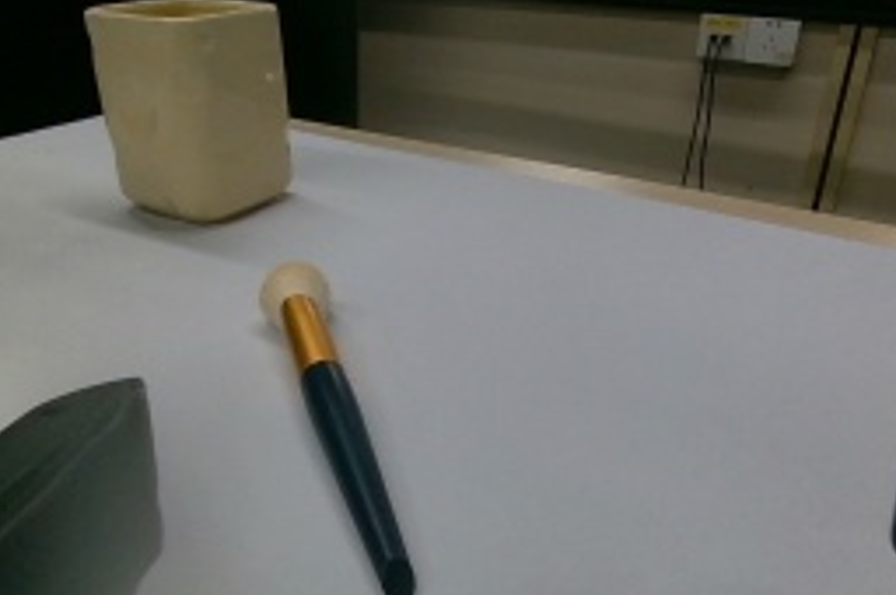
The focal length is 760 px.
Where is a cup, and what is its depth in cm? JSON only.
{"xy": [187, 50], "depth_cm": 37.5}
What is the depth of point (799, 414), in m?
0.266
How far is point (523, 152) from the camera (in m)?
1.685
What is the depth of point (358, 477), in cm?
21.9
